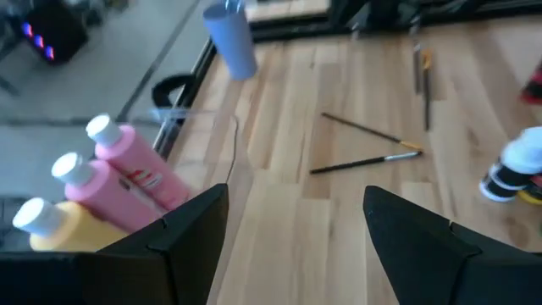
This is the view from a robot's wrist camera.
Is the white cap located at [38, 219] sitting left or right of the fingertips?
left

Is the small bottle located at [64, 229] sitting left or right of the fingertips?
left

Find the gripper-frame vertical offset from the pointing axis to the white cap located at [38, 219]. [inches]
down: 2.9 inches

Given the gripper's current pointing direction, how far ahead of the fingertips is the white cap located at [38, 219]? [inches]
about 3.9 inches

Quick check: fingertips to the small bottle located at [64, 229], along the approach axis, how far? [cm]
about 10.9 centimetres

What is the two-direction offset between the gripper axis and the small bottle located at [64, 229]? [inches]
left: 7.8 inches; down: 3.6 inches

